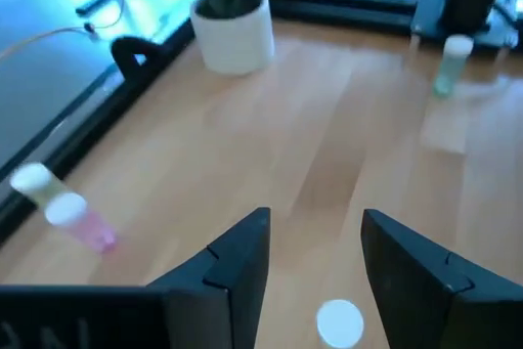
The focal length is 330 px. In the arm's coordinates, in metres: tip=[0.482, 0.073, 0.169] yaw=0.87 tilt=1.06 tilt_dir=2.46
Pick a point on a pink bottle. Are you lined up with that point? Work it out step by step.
Pink bottle: at (70, 208)
Where the gripper would land if it went straight down: (314, 324)
Gap right in the image ≈ -0.184 m
Gap up in the image ≈ 0.086 m
Image right, in the arm's axes = (cos(yaw), sin(yaw)) = (cos(0.87), sin(0.87)) = (0.645, 0.764)
Image up, in the arm's axes = (-sin(yaw), cos(yaw)) = (-0.764, 0.645)
Move = gap right × image right + gap up × image up = -0.184 × (0.645, 0.764) + 0.086 × (-0.764, 0.645) = (-0.184, -0.085) m
Target = tip + move = (0.482, 0.073) + (-0.184, -0.085) = (0.298, -0.012) m
Distance to move = √((-0.184)² + (-0.085)²) = 0.203 m
Lined up (within 0.02 m)? 0.203 ≥ 0.02, so no
